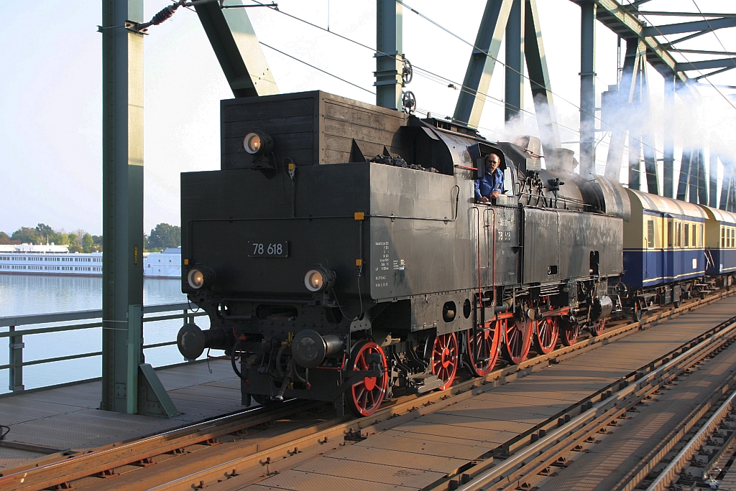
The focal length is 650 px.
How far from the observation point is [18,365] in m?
7.43

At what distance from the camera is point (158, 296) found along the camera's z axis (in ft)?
37.3

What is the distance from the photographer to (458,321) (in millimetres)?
8039

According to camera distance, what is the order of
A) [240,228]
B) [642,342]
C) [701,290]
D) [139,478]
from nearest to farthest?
[139,478]
[240,228]
[642,342]
[701,290]

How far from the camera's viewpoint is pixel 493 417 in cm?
723

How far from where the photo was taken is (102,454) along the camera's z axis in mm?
5293

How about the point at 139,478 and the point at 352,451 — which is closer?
the point at 139,478

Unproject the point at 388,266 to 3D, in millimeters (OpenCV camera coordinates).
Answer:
(207, 214, 6539)

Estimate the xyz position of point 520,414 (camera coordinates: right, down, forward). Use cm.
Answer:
(173, 192, 735)

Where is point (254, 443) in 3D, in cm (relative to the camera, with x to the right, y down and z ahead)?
(-105, 184, 600)

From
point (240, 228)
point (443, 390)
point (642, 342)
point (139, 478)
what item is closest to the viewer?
point (139, 478)

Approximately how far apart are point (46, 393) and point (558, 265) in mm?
7858

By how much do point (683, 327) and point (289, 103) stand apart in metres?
12.4

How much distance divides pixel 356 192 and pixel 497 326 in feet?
13.2

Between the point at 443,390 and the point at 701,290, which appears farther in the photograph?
the point at 701,290

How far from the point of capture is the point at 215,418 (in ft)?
22.4

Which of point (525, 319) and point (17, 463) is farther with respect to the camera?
point (525, 319)

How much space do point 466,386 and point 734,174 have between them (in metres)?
78.4

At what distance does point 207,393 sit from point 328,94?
407 centimetres

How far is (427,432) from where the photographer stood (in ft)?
21.7

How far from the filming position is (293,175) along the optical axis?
6637 millimetres

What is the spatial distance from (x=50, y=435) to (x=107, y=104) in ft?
11.8

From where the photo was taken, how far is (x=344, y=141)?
7117 millimetres
